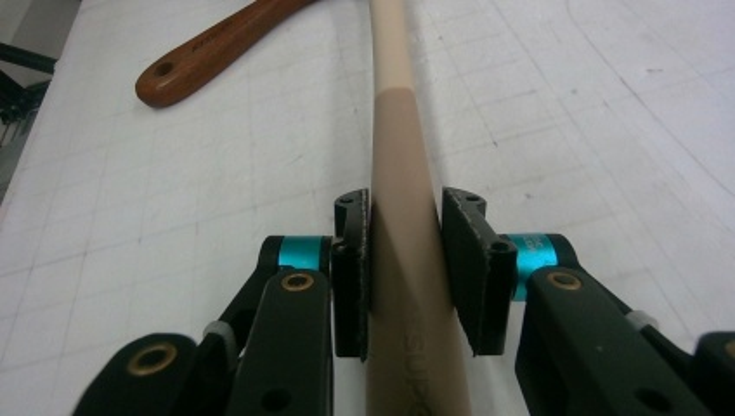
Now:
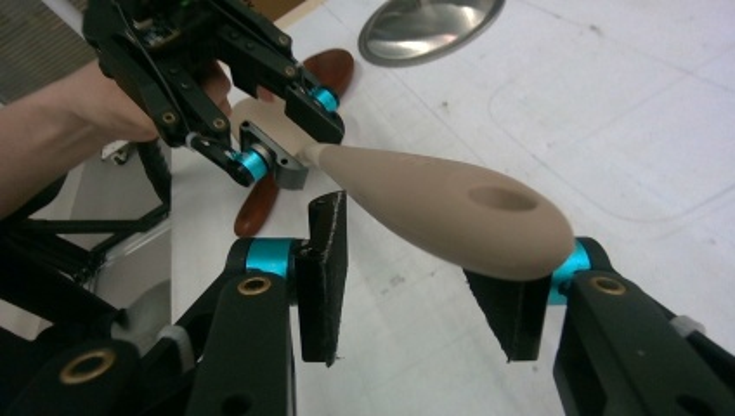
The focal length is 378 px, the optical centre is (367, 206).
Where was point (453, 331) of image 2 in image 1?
hidden
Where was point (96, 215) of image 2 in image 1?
[41, 51]
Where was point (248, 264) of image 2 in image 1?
on the gripper
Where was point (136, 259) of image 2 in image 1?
hidden
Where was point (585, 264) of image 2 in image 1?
on the gripper
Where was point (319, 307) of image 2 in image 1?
on the gripper
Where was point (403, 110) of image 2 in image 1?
out of view
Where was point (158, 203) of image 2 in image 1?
hidden
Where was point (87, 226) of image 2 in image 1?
[23, 57]
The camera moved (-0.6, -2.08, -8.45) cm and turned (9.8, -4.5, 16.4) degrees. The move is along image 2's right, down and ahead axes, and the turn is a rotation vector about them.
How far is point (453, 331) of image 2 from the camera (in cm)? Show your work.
In image 1: hidden, so can't triangulate
Depth by eye ≈ 19.0 cm
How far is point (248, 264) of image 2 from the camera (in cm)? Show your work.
In image 1: it moves with the camera, so can't triangulate
Depth by eye ≈ 7.7 cm
